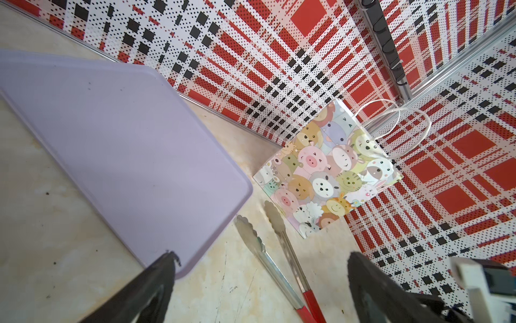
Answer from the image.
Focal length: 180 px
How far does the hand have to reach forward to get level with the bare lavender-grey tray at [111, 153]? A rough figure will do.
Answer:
About 8 inches along the axis.
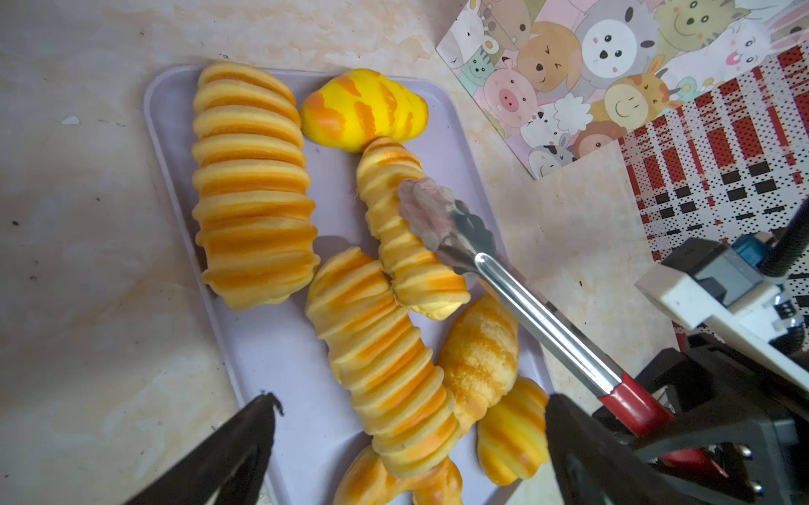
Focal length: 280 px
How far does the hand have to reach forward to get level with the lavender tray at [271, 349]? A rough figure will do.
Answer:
About 3 inches along the axis.
